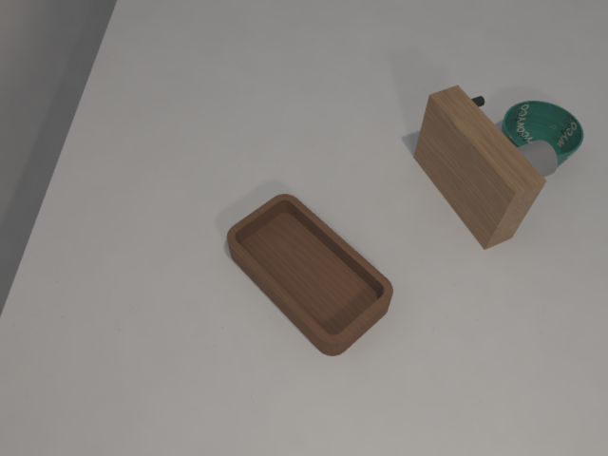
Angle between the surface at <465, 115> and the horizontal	0°
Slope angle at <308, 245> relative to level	0°
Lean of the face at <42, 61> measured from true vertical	0°
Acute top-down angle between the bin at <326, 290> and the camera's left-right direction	48°
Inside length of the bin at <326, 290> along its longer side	12.7 cm
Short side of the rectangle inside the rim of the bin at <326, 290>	6.2 cm
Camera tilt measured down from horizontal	56°
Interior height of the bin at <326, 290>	1.9 cm
